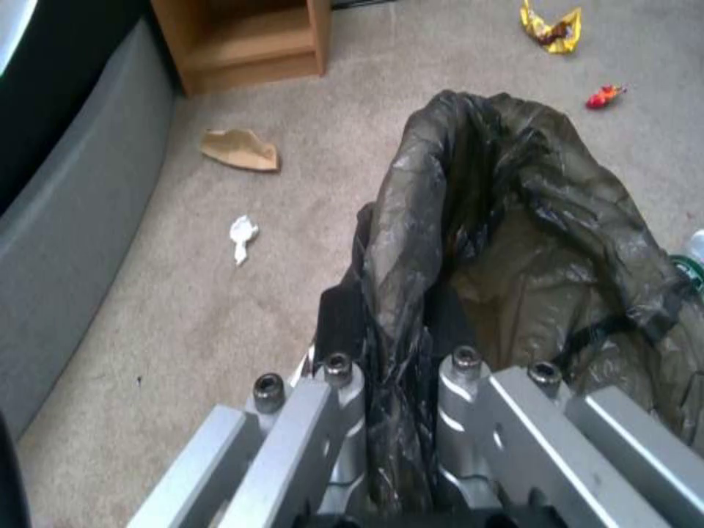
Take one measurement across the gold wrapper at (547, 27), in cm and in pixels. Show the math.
Actual size ≈ 14.9 cm
Edge pixels: (522, 24), (580, 32)
Size in the image = sqrt((580 - 522)^2 + (32 - 24)^2) = 59 px
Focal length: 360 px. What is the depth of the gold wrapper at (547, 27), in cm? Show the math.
Depth = focal length * actual size / size in the image = 360 * 14.9 / 59 = 90.9 cm
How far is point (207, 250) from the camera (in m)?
0.72
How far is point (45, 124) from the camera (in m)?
0.63
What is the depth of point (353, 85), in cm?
93.8
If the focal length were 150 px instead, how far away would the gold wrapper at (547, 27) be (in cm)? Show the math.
Depth = focal length * actual size / size in the image = 150 * 14.9 / 59 = 37.9 cm
